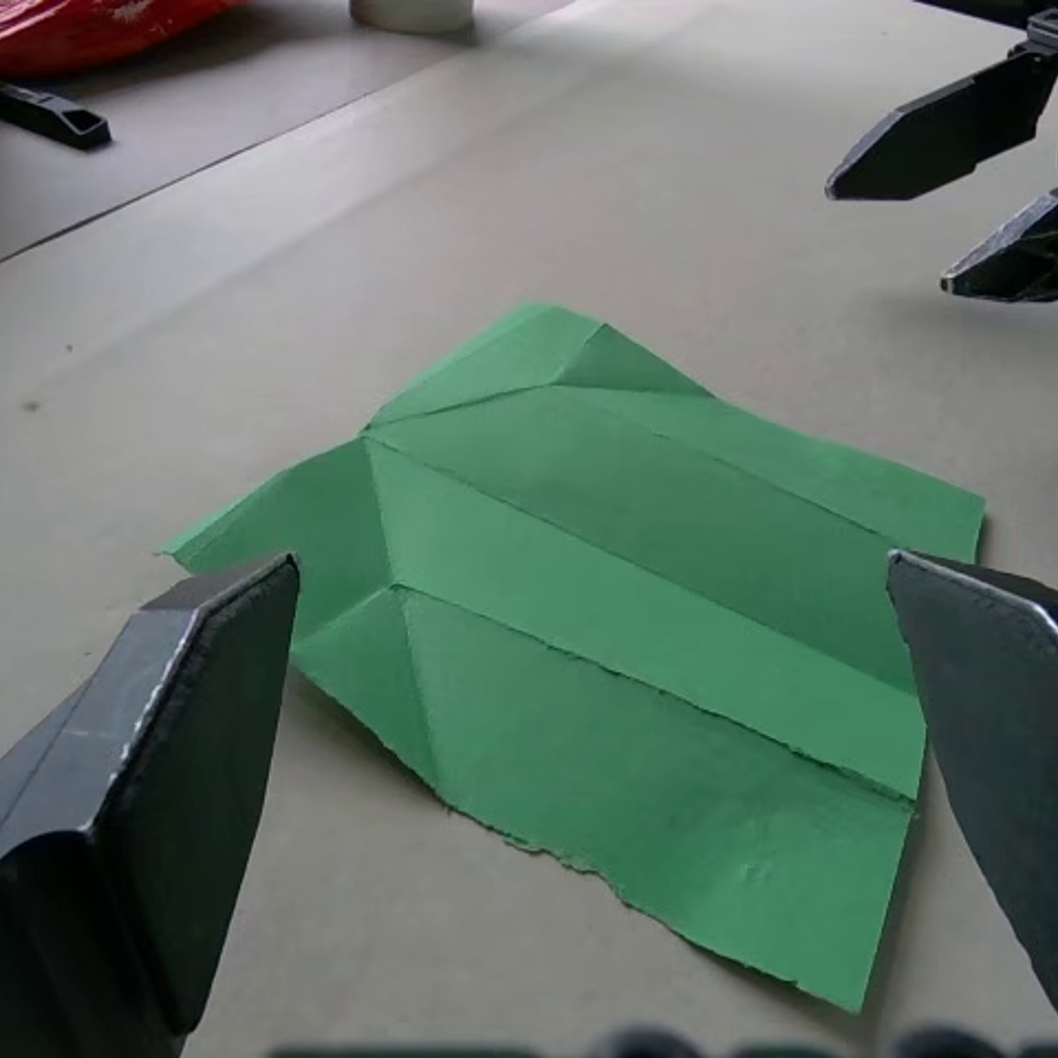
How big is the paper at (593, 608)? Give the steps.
Actual size: about 15.4 cm
Edges: (292, 470), (923, 760)
Size in pixels = sqrt((923 - 292)^2 + (760 - 470)^2) = 694 px
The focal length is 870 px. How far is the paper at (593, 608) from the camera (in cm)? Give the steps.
Distance = focal length * actual size / size in pixels = 870 * 15.4 / 694 = 19.3 cm
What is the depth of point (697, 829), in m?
0.159
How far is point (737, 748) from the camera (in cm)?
17.2
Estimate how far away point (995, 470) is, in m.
0.239
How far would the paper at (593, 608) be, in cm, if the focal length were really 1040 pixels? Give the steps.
Distance = focal length * actual size / size in pixels = 1040 * 15.4 / 694 = 23.1 cm
